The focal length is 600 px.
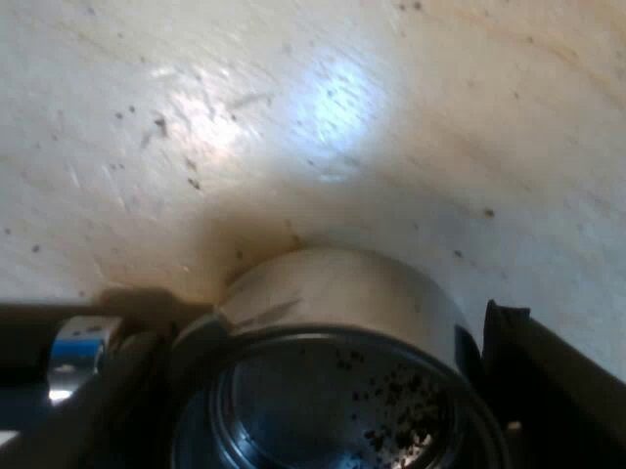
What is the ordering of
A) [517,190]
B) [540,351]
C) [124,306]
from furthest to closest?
[124,306]
[517,190]
[540,351]

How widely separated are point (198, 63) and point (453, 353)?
0.074 meters

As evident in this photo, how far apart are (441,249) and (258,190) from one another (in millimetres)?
40

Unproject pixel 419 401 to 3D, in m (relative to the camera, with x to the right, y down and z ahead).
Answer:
(0.020, 0.032, 0.122)

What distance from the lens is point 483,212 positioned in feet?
0.396

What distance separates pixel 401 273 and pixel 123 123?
0.215 feet

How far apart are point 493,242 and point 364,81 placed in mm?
42

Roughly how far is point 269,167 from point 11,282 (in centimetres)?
7.2

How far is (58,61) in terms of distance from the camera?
0.403 ft

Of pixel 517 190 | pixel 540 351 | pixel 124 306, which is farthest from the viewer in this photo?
pixel 124 306

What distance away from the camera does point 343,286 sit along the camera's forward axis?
0.349 ft

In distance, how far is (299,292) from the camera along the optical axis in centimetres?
10.5

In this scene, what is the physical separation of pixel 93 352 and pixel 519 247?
0.090 metres

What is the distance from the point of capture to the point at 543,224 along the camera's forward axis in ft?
0.393

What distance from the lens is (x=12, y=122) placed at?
0.129m

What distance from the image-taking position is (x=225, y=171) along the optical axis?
126 mm

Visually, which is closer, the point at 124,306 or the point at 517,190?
the point at 517,190

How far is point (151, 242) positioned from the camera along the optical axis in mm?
135

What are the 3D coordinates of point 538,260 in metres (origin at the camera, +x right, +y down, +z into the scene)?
(0.044, 0.003, 0.123)

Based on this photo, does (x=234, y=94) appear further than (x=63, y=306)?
No

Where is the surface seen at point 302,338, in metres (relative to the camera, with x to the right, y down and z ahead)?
(-0.003, 0.015, 0.094)

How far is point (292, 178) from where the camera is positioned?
0.407 feet

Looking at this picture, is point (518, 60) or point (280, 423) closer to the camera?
point (518, 60)
